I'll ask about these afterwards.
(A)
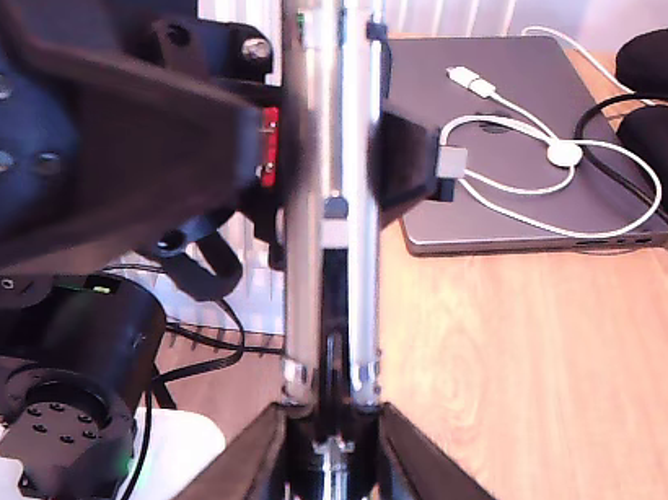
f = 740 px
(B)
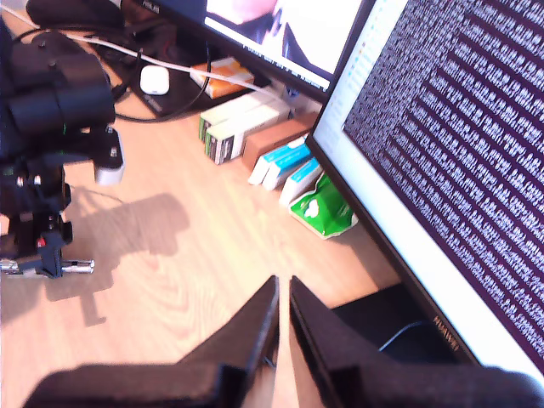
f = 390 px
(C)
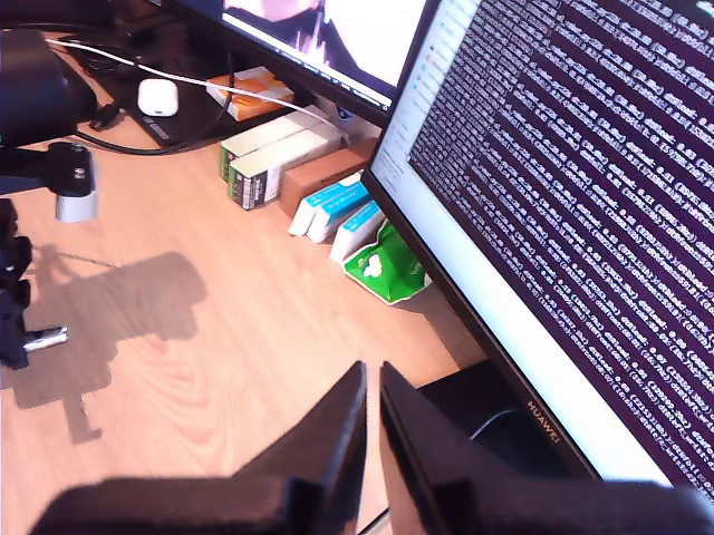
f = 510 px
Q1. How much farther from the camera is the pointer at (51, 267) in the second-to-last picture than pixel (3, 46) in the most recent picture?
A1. 0.119 m

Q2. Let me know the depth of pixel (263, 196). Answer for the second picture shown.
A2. 0.585 m

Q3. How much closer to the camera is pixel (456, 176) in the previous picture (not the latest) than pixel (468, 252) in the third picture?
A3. 0.074 m

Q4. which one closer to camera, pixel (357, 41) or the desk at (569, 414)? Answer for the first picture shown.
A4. pixel (357, 41)

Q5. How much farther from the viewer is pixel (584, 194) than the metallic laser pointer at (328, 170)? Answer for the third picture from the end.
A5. 0.538 m

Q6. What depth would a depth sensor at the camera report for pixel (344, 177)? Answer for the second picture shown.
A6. 0.454 m

